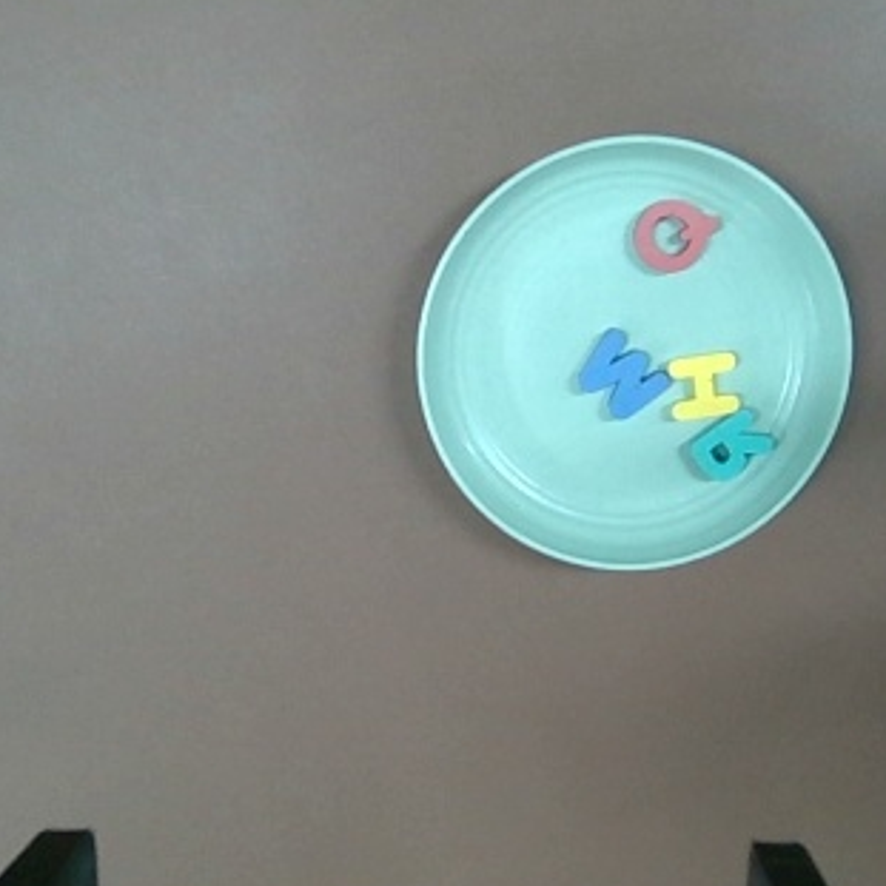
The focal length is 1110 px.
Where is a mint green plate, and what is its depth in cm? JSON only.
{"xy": [537, 274], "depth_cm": 51.7}
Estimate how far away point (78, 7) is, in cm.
49.3
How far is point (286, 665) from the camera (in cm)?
56.8
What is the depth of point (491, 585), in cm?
55.8
